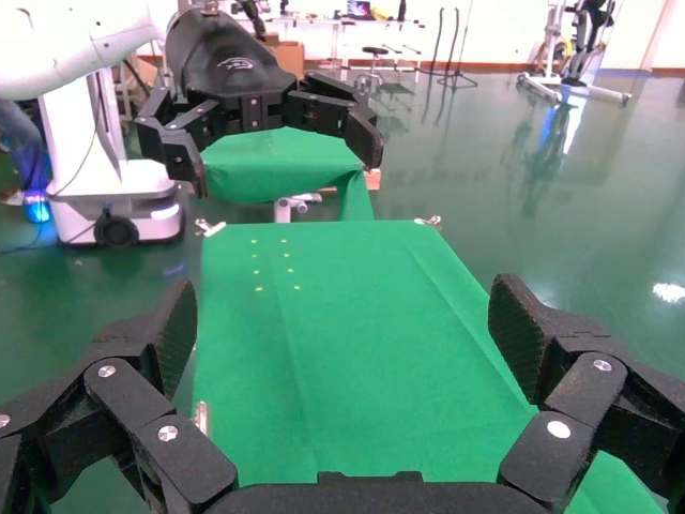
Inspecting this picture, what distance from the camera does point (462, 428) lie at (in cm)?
64.8

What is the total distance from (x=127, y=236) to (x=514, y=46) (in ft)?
15.226

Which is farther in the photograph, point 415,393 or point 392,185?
point 392,185

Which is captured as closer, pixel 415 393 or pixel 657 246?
pixel 415 393

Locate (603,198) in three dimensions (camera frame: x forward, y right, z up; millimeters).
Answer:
(2564, 1383, 310)

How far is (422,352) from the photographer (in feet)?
2.530

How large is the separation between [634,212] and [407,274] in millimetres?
2022

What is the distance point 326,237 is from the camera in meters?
1.083

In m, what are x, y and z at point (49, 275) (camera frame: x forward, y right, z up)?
(1.717, -1.125, -0.072)

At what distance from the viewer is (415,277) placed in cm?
95.2

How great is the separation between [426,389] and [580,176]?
8.333ft

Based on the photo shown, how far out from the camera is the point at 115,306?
158.0 cm

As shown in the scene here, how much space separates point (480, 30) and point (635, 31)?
5.678 feet

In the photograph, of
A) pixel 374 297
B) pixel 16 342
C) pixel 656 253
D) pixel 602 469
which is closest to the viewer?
pixel 602 469

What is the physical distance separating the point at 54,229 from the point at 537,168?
2654 mm

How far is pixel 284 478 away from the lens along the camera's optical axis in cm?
57.0

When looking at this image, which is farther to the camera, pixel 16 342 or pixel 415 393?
pixel 16 342

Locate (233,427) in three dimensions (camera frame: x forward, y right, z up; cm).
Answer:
(62.8, -14.9, -23.4)

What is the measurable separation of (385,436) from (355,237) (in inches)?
21.25

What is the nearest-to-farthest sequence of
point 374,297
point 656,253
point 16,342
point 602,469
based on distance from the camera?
point 602,469
point 374,297
point 16,342
point 656,253

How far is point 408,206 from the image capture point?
2.451m

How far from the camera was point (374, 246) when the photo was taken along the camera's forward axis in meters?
1.052

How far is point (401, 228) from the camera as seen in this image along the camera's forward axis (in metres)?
1.124
